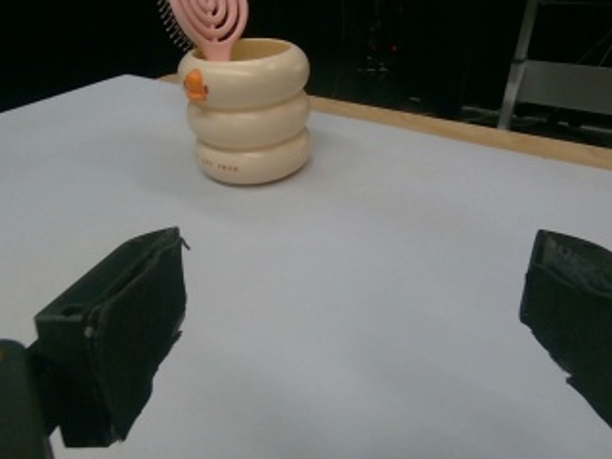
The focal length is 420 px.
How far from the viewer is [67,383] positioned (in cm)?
6.3

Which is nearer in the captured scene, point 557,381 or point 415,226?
point 557,381

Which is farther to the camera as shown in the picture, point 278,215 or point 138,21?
point 138,21

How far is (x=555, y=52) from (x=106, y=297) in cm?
200.9

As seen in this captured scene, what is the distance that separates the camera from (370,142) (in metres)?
0.408

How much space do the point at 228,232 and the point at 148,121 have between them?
10.25 inches

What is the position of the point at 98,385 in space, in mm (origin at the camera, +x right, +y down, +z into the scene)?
(-31, 23, 63)

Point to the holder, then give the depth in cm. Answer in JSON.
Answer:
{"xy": [247, 108], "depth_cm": 30.5}

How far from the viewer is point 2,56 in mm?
851

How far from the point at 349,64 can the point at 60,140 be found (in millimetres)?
1377

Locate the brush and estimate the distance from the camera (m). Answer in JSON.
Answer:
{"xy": [211, 25], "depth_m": 0.319}

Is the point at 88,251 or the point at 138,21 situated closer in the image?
the point at 88,251

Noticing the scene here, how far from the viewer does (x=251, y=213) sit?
313 mm

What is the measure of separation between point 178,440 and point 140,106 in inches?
17.90

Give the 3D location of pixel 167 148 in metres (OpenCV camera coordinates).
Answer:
(-0.138, -0.081, 0.417)

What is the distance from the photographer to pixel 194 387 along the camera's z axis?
0.195 meters

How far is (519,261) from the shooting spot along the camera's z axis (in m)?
0.255

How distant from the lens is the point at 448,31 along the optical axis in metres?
1.659

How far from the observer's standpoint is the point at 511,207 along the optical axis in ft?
0.994
